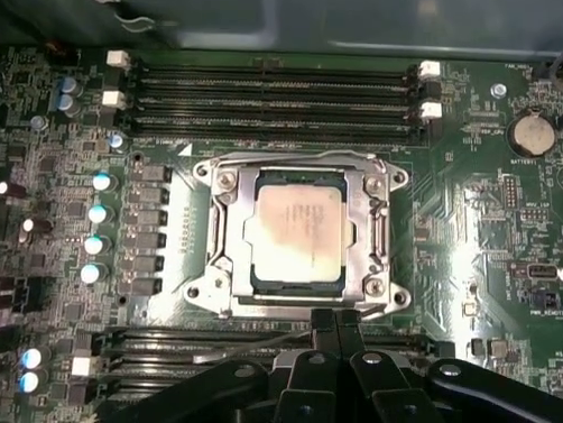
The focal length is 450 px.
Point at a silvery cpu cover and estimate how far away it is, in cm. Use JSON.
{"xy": [367, 222], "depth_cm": 20.3}
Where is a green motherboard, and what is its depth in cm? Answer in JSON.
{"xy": [478, 222], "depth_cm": 21.1}
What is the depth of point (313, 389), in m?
0.095
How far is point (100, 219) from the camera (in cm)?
19.9
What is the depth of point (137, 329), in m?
0.194
